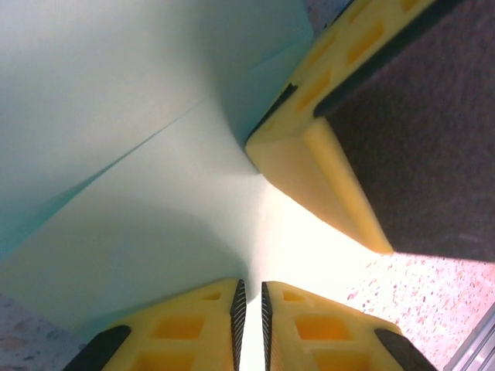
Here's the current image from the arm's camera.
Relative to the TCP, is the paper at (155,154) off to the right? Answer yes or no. no
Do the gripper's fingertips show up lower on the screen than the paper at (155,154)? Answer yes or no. yes
